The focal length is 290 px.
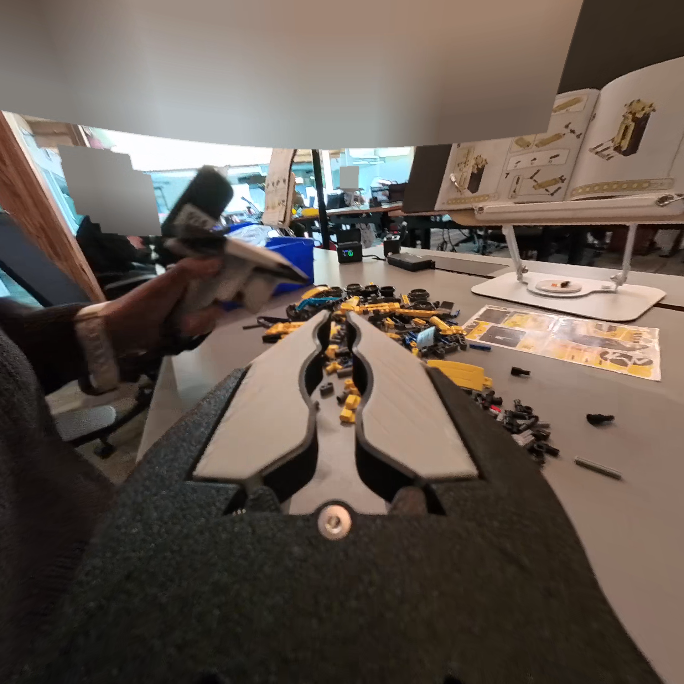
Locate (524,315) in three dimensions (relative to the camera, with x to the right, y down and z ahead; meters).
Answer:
(0.262, -0.038, 0.413)

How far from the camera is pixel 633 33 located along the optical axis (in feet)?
1.028

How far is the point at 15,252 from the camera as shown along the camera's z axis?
0.938 metres

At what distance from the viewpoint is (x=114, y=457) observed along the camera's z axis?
1.279 metres

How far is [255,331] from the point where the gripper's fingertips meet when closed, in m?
0.349

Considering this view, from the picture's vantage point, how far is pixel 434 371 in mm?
96

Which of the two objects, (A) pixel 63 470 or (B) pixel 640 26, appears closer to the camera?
(A) pixel 63 470

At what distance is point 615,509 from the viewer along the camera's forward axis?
0.169 meters

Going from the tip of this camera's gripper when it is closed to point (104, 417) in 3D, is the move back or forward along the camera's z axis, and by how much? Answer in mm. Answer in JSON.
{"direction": "forward", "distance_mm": 268}

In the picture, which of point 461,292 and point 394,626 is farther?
point 461,292

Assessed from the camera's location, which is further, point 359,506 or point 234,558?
point 359,506

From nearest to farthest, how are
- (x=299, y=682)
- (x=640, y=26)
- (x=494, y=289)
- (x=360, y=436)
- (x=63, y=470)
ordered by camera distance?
1. (x=299, y=682)
2. (x=360, y=436)
3. (x=63, y=470)
4. (x=640, y=26)
5. (x=494, y=289)

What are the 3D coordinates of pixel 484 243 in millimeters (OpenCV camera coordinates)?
(1485, -1021, 2986)

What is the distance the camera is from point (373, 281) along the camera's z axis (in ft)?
2.162

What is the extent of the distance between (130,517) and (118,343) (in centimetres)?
29.2

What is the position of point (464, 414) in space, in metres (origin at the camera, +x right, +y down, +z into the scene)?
(0.034, 0.020, 0.079)

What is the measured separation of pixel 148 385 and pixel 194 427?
1759 mm

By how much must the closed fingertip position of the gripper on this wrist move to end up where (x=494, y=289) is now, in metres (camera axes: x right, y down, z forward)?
(0.273, -0.081, 0.362)

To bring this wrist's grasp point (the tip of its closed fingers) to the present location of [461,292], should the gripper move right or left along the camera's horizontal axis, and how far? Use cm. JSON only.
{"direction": "right", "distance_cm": 22.0}

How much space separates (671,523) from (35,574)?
0.357 meters

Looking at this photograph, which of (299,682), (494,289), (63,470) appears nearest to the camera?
(299,682)

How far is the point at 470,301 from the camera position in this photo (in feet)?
1.598

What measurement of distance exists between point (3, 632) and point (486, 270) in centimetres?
75.8

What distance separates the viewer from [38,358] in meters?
0.261

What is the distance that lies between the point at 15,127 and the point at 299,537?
2224mm

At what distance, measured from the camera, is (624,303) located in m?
0.403

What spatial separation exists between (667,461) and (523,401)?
0.089 meters
